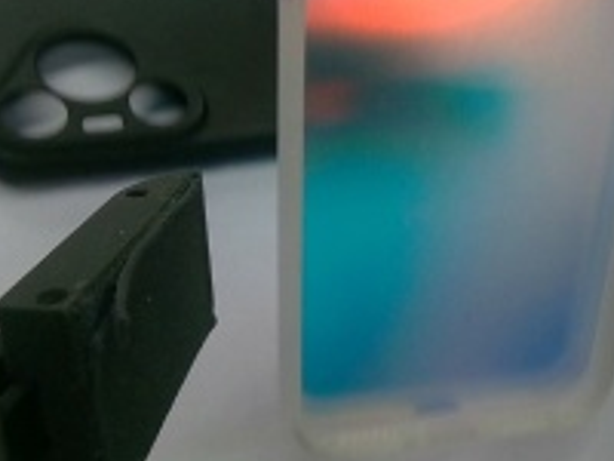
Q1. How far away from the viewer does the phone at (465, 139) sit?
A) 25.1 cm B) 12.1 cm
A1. B

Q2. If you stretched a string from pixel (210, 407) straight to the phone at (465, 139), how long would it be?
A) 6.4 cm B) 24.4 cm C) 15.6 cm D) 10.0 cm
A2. D

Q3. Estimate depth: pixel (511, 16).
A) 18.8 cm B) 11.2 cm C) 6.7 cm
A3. B

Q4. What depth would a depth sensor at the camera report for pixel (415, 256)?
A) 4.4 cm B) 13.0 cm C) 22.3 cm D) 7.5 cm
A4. B

